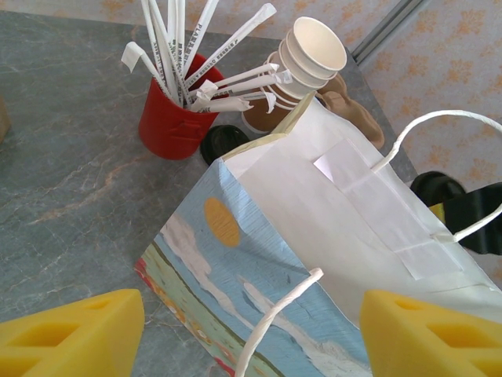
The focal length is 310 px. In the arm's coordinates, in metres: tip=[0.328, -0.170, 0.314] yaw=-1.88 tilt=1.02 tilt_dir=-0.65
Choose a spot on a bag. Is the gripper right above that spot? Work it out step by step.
Bag: at (356, 247)
Where the gripper would land: (121, 337)
Error right in the picture ≈ 0.145 m
Error up in the picture ≈ 0.062 m
Picture right, in the arm's axes = (cos(yaw), sin(yaw)) = (cos(-1.88), sin(-1.88)) = (-0.304, -0.953)
Picture up, in the arm's axes = (-sin(yaw), cos(yaw)) = (0.953, -0.304)
Move = error right * picture right + error up * picture up = 0.145 * (-0.304, -0.953) + 0.062 * (0.953, -0.304) = (0.015, -0.157) m
New position = tip + move = (0.328, -0.170) + (0.015, -0.157) = (0.343, -0.327) m
Distance to move = sqrt(0.015^2 + (-0.157)^2) = 0.158 m
Lined up (within 0.02 m)? 0.158 >= 0.02, so no
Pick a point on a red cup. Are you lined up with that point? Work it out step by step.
Red cup: at (173, 131)
Where the gripper would land: (121, 337)
Error right in the picture ≈ 0.011 m
Error up in the picture ≈ 0.226 m
Picture right, in the arm's axes = (cos(yaw), sin(yaw)) = (cos(-1.88), sin(-1.88)) = (-0.304, -0.953)
Picture up, in the arm's axes = (-sin(yaw), cos(yaw)) = (0.953, -0.304)
Move = error right * picture right + error up * picture up = 0.011 * (-0.304, -0.953) + 0.226 * (0.953, -0.304) = (0.212, -0.079) m
New position = tip + move = (0.328, -0.170) + (0.212, -0.079) = (0.540, -0.249) m
Distance to move = sqrt(0.212^2 + (-0.079)^2) = 0.226 m
Lined up (within 0.02 m)? 0.226 >= 0.02, so no
